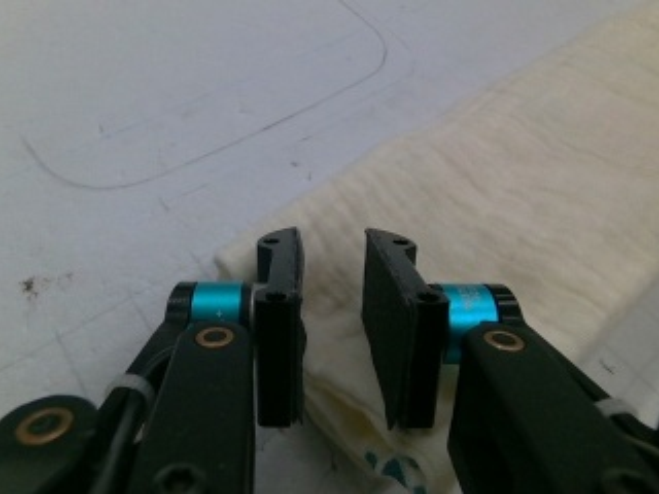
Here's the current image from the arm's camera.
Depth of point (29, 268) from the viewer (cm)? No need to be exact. 11 centimeters
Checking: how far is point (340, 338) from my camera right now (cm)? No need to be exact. 10 centimeters
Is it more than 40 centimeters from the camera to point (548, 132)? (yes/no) no
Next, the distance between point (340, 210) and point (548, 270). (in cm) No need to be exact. 6 centimeters
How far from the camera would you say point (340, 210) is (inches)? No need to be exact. 5 inches
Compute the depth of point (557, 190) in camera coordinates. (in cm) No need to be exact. 15 centimeters
